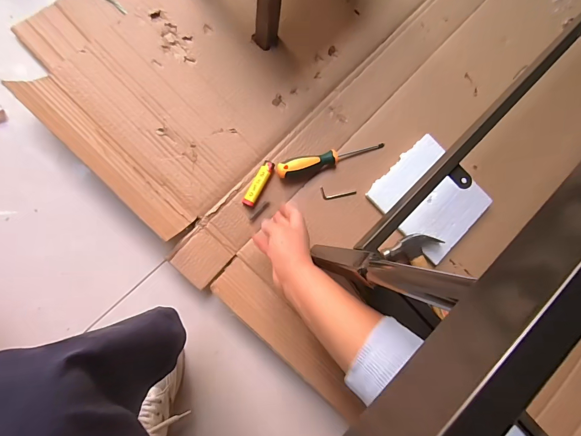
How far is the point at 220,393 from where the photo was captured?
538 mm

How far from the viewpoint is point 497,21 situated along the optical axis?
652 millimetres

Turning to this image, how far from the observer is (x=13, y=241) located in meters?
0.510

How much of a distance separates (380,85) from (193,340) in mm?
543

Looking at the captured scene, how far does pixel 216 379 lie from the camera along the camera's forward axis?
1.780 ft

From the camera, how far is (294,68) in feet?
1.886

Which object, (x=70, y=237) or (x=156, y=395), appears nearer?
(x=156, y=395)

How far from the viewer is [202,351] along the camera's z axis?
1.797 feet

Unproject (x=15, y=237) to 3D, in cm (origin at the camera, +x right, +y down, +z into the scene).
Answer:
(-41.7, 2.9, 51.2)

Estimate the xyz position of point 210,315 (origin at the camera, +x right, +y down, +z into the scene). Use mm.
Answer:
(-131, 159, 552)

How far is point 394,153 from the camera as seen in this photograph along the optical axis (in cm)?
59.2

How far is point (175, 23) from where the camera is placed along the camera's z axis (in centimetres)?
54.8

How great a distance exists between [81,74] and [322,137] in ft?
1.269

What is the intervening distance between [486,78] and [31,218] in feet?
2.671

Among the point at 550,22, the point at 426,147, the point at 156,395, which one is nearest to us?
the point at 156,395

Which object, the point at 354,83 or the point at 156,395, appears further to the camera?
the point at 354,83

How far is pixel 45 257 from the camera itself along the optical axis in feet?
1.695

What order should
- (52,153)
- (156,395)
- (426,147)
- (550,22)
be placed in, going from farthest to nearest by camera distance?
(550,22) > (426,147) > (52,153) > (156,395)

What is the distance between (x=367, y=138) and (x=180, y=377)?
49.7 cm

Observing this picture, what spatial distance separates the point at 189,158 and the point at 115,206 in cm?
14.1

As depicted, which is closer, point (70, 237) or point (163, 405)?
point (163, 405)

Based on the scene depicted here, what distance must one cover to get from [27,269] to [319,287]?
45.3cm

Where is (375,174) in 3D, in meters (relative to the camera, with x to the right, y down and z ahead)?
(0.149, -0.076, 0.588)
